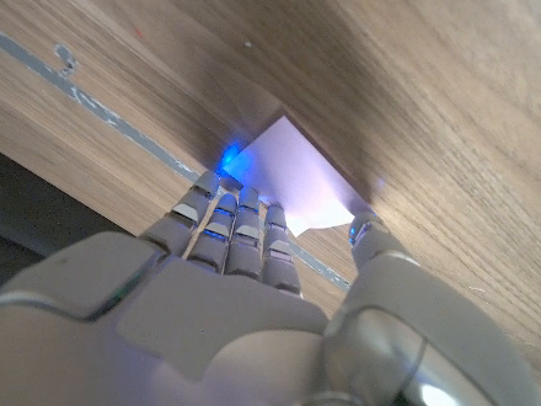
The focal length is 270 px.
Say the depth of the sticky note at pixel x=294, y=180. 15.7 centimetres
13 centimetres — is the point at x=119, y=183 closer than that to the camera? no
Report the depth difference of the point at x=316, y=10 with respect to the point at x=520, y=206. -2.2 centimetres
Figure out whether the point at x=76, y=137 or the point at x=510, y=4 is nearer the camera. the point at x=510, y=4
